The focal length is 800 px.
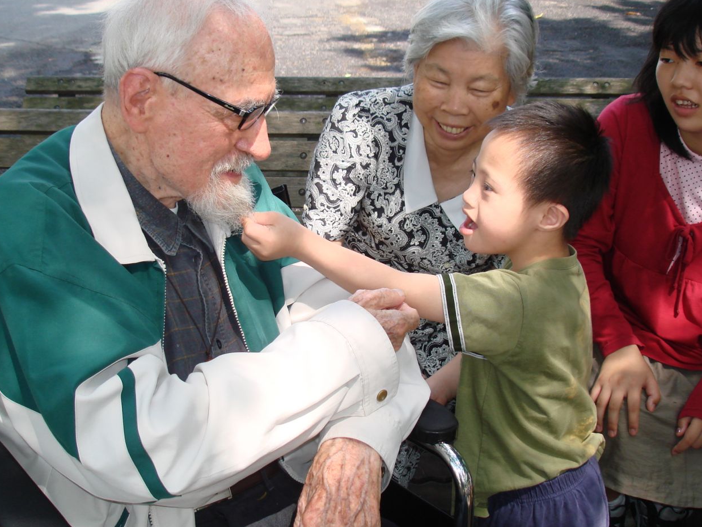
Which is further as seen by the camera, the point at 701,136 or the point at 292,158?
the point at 292,158

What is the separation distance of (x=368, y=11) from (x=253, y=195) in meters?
9.84

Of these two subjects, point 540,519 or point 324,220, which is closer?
point 540,519

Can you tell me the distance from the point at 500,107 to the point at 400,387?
103 cm

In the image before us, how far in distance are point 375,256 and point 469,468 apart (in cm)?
87

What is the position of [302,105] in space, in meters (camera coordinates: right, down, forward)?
(-0.21, -0.68, 3.46)

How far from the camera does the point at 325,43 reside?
9.58 meters

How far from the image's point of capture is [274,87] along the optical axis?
1.97 m

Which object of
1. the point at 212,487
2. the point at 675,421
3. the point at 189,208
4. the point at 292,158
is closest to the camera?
the point at 212,487

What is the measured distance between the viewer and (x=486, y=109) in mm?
2500

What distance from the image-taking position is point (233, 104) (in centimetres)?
187

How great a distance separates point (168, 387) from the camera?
5.37 ft

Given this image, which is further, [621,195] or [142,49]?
[621,195]

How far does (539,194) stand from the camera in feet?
6.46

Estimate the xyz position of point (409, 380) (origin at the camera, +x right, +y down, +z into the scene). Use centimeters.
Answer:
(15, 30, 205)

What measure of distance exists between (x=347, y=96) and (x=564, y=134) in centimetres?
95

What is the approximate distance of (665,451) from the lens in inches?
96.9

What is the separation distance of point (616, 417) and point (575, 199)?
776 mm

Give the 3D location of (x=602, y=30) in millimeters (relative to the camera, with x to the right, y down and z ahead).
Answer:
(3182, -2944, 10185)

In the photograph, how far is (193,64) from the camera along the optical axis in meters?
1.82

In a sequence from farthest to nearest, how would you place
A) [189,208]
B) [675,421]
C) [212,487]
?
[675,421]
[189,208]
[212,487]

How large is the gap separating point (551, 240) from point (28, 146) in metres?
2.04

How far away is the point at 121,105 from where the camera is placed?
6.17 feet
